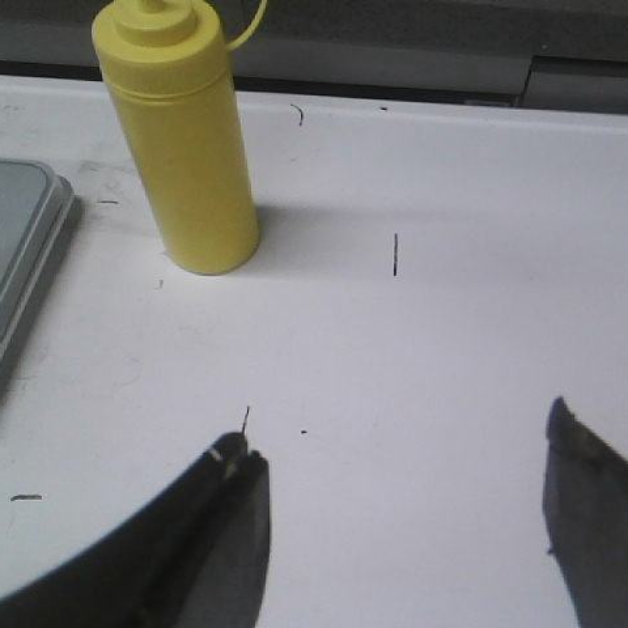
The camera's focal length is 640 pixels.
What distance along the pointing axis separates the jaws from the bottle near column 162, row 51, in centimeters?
I'd say 22.3 cm.

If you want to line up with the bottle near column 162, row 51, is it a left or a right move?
Looks like left.

